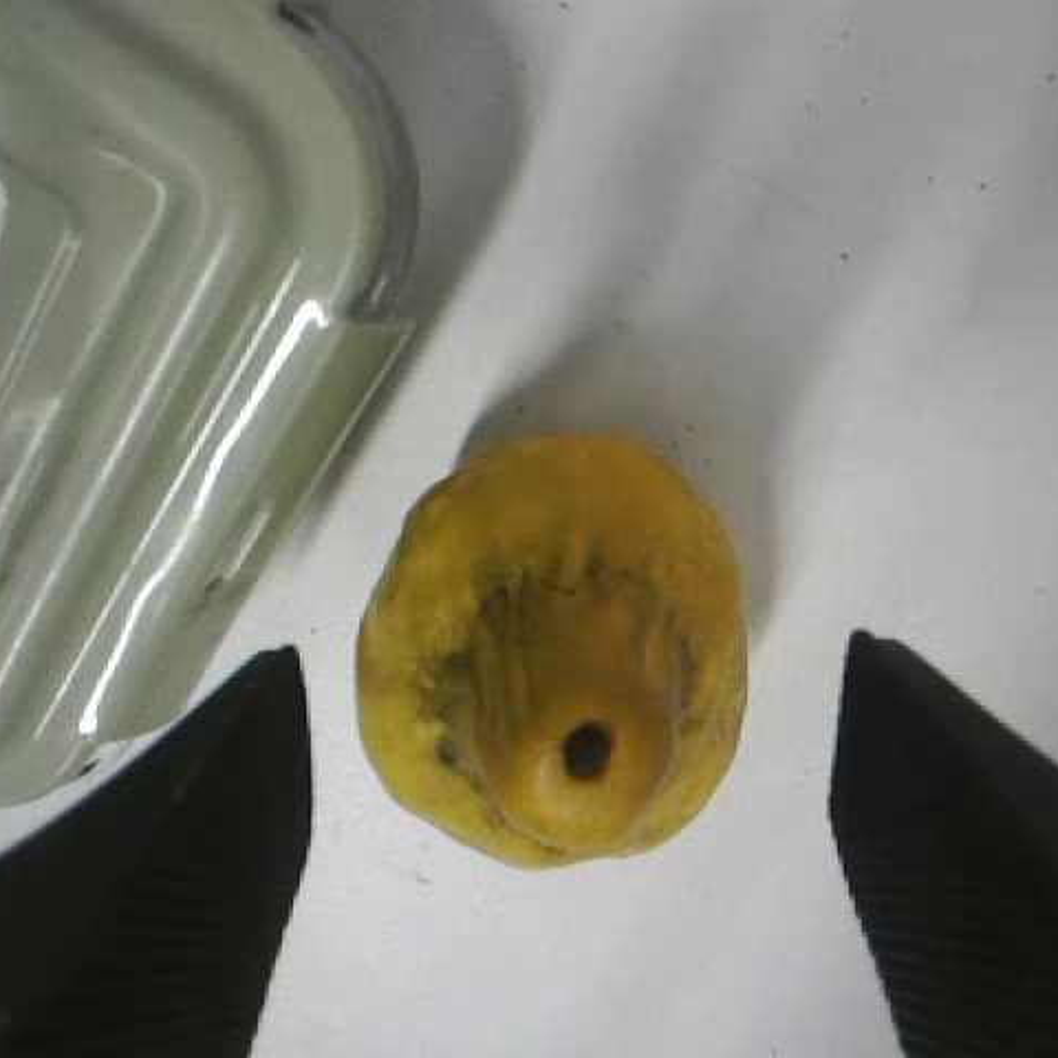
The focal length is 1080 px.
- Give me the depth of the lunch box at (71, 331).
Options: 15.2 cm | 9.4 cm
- 15.2 cm
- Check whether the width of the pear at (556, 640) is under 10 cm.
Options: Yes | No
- Yes
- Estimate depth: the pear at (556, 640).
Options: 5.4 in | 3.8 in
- 5.4 in
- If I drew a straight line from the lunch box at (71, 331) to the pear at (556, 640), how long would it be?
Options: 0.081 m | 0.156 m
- 0.081 m
